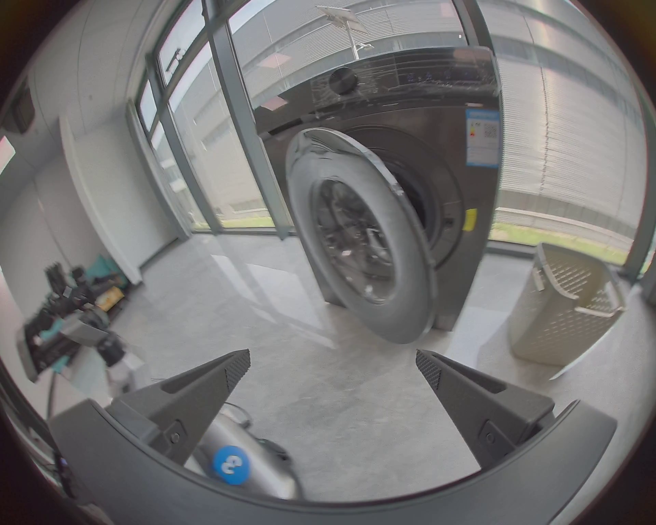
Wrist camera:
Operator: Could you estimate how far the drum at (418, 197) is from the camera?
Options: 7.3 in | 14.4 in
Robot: 14.4 in
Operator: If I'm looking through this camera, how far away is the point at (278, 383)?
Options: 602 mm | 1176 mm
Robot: 602 mm
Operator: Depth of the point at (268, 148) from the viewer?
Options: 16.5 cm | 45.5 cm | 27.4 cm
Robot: 45.5 cm
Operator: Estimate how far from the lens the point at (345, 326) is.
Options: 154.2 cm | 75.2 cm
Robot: 75.2 cm
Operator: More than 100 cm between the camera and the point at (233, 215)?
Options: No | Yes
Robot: Yes
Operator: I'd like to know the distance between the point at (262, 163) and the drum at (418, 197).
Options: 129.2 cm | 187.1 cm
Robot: 129.2 cm
